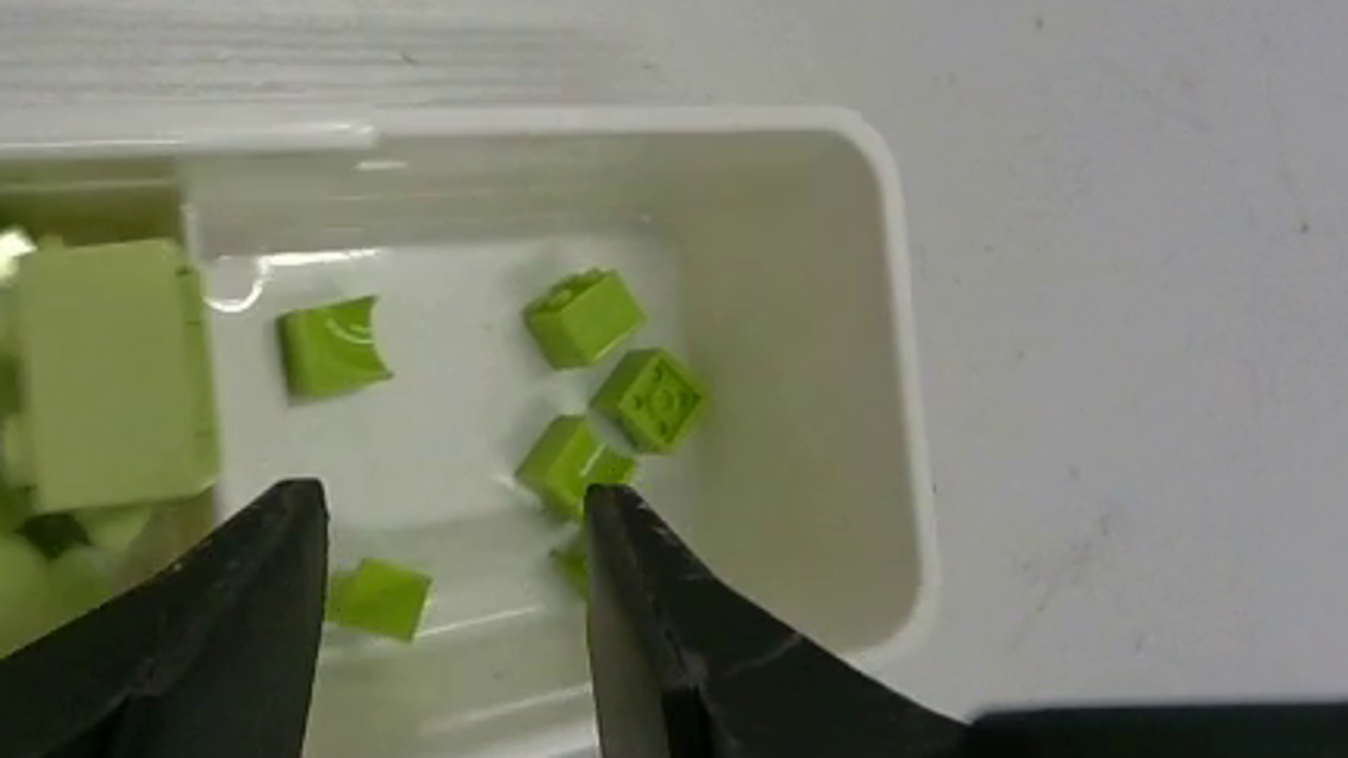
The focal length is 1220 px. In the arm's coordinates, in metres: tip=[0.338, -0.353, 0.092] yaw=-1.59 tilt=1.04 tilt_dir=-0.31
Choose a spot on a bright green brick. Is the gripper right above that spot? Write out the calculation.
Bright green brick: pixel (578, 325)
Where the gripper would land: (286, 501)
Error right in the image: about 0.053 m
Error up in the image: about 0.033 m
Image right, in the arm's axes = (cos(yaw), sin(yaw)) = (cos(-1.59), sin(-1.59)) = (-0.019, -1.000)
Image up, in the arm's axes = (-sin(yaw), cos(yaw)) = (1.000, -0.019)
Move = error right * image right + error up * image up = 0.053 * (-0.019, -1.000) + 0.033 * (1.000, -0.019) = (0.032, -0.054) m
Goal = tip + move = (0.338, -0.353) + (0.032, -0.054) = (0.370, -0.407) m
Length of the move = sqrt(0.032^2 + (-0.054)^2) = 0.063 m
Lined up (within 0.02 m)? 0.063 >= 0.02, so no
